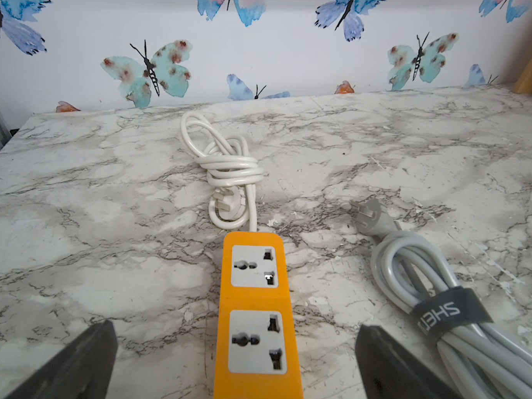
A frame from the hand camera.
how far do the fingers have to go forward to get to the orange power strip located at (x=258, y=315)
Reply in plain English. 2.2 inches ahead.
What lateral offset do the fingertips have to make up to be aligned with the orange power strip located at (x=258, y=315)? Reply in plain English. I'd say 0.6 inches right.
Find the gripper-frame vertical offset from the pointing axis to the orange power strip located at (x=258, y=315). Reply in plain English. The gripper should go 2.3 inches down.
